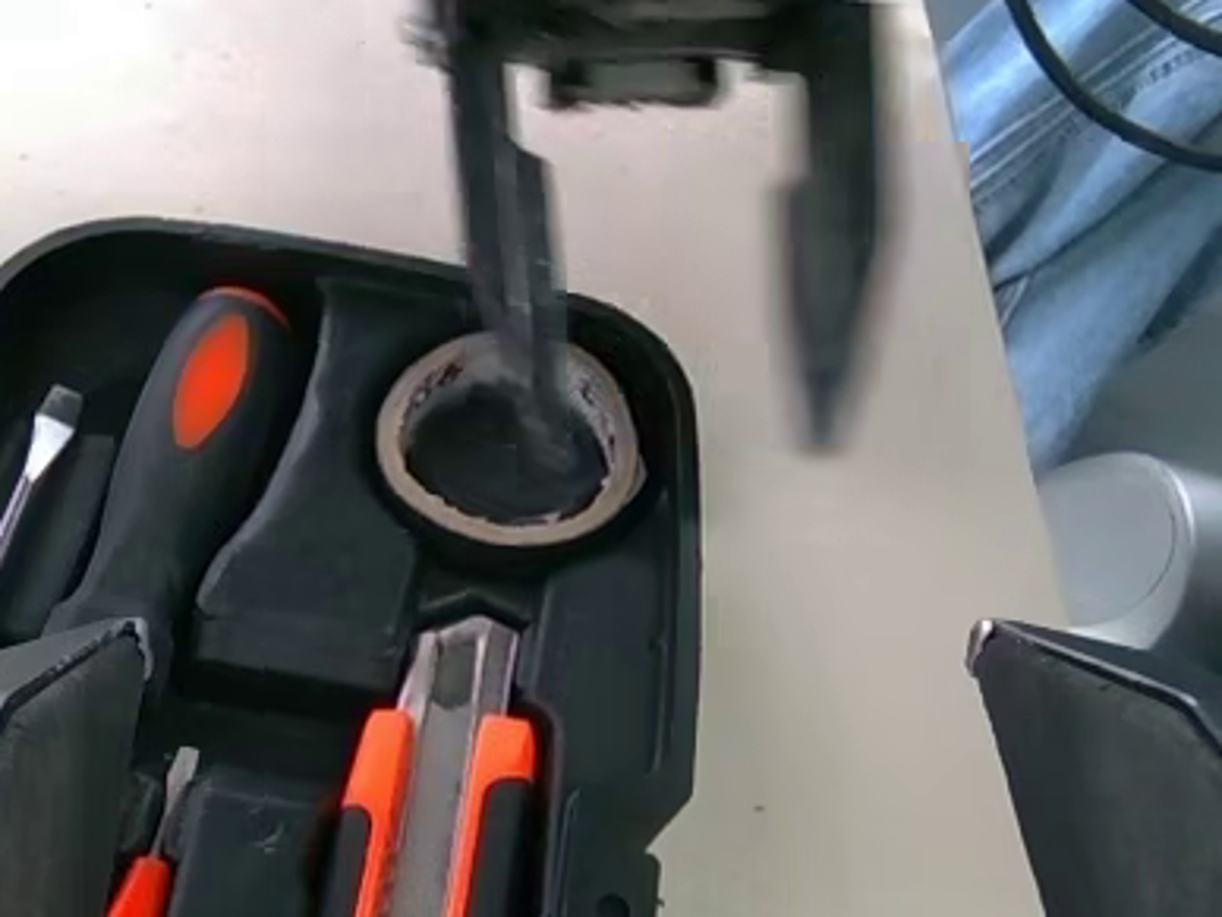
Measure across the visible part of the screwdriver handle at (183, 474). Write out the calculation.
Real size ≈ 2.4 cm
Edge pixels: (121, 450), (247, 500)
Apparent size = sqrt((247 - 121)^2 + (500 - 450)^2) = 136 px
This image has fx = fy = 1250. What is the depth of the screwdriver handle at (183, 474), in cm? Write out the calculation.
Depth = focal length * real size / apparent size = 1250 * 2.4 / 136 = 22.1 cm
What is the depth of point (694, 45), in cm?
20.1
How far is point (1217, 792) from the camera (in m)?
0.073
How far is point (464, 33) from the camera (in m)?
0.198
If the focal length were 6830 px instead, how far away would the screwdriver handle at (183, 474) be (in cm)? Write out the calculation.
Depth = focal length * real size / apparent size = 6830 * 2.4 / 136 = 120.5 cm
